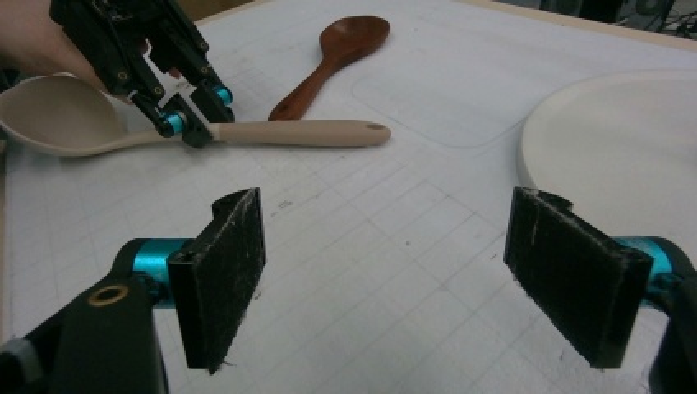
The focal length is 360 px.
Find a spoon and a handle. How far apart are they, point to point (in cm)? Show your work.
Spoon: pixel (354, 36), depth ≈ 38.5 cm
Handle: pixel (311, 133), depth ≈ 26.0 cm
Offset across the image ≈ 13.1 cm
Depth offset = 38.5 - 26.0 = 12.5 cm
Distance = √(offset across the image² + depth offset²) = √(13.1² + 12.5²) = 18.1 cm
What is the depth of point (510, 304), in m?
0.17
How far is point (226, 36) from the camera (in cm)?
47.2
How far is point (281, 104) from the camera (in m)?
0.30
